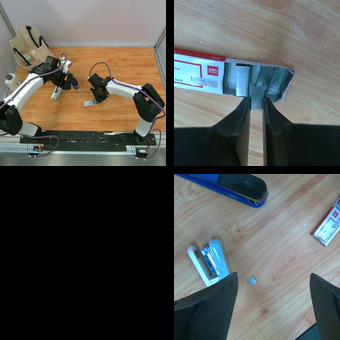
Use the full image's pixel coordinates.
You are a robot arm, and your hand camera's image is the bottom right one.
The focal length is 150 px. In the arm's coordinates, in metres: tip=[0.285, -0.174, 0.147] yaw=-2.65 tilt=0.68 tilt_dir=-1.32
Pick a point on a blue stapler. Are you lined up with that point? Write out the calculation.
Blue stapler: at (229, 184)
Spot straight below the gripper: (259, 250)
Offset right in the image ≈ -0.043 m
Offset up in the image ≈ 0.099 m
Image right, in the arm's axes = (cos(yaw), sin(yaw)) = (cos(-2.65), sin(-2.65)) = (-0.882, -0.472)
Image up, in the arm's axes = (-sin(yaw), cos(yaw)) = (0.472, -0.882)
Move = offset right * image right + offset up * image up = -0.043 * (-0.882, -0.472) + 0.099 * (0.472, -0.882) = (0.085, -0.067) m
New position = tip + move = (0.285, -0.174) + (0.085, -0.067) = (0.370, -0.241) m
Length of the move = sqrt(0.085^2 + (-0.067)^2) = 0.108 m
Lined up (within 0.02 m)? 0.108 >= 0.02, so no
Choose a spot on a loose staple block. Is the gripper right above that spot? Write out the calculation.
Loose staple block: at (251, 280)
Spot straight below the gripper: (259, 250)
Offset right in the image ≈ -0.016 m
Offset up in the image ≈ -0.059 m
Image right, in the arm's axes = (cos(yaw), sin(yaw)) = (cos(-2.65), sin(-2.65)) = (-0.882, -0.472)
Image up, in the arm's axes = (-sin(yaw), cos(yaw)) = (0.472, -0.882)
Move = offset right * image right + offset up * image up = -0.016 * (-0.882, -0.472) + (-0.059) * (0.472, -0.882) = (-0.014, 0.060) m
New position = tip + move = (0.285, -0.174) + (-0.014, 0.060) = (0.271, -0.114) m
Length of the move = sqrt((-0.014)^2 + 0.060^2) = 0.062 m
Lined up (within 0.02 m)? 0.062 >= 0.02, so no
